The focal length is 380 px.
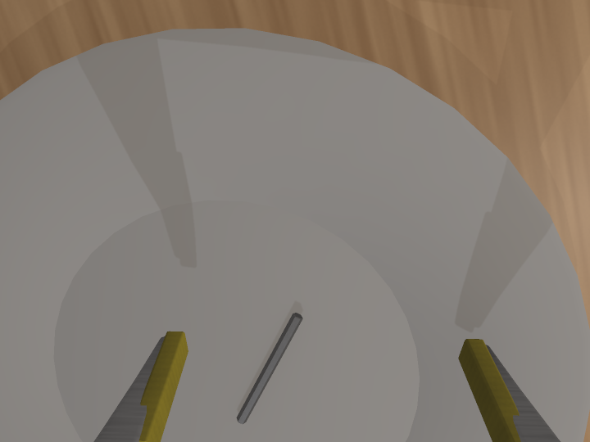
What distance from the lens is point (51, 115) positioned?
0.425 feet

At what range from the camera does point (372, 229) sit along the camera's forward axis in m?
0.137

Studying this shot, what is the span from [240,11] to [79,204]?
0.090 metres

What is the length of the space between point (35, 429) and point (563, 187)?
0.763 ft

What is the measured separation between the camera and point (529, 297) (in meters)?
0.130

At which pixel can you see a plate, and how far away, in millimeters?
(264, 231), 143 millimeters

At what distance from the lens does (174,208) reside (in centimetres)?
14.4

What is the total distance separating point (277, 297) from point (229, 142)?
0.061 meters

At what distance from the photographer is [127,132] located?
13.2 cm

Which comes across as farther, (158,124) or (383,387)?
(383,387)

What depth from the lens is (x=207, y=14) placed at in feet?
0.434

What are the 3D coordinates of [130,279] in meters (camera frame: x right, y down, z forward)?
(-0.065, 0.023, 0.152)

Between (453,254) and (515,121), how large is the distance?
5.0 centimetres

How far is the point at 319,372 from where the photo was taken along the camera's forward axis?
15.4 cm

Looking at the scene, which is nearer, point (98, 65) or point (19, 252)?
point (98, 65)

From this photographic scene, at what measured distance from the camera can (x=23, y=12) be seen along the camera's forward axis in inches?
5.41

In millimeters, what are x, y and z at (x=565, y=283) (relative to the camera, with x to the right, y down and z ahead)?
(89, 21, 126)
